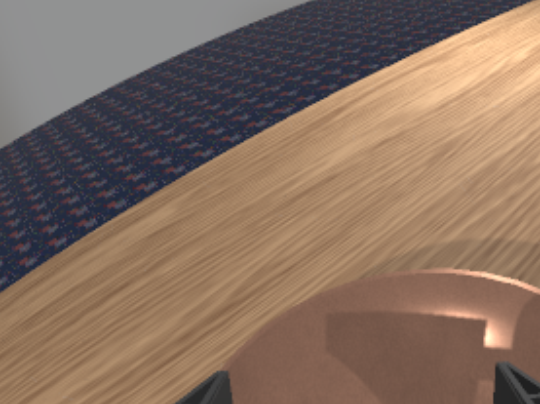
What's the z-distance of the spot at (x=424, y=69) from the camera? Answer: around 56cm
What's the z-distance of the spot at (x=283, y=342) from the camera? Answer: around 23cm
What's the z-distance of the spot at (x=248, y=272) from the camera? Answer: around 34cm
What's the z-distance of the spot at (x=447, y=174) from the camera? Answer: around 37cm
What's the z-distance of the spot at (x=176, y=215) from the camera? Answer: around 43cm
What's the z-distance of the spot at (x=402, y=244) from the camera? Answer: around 32cm
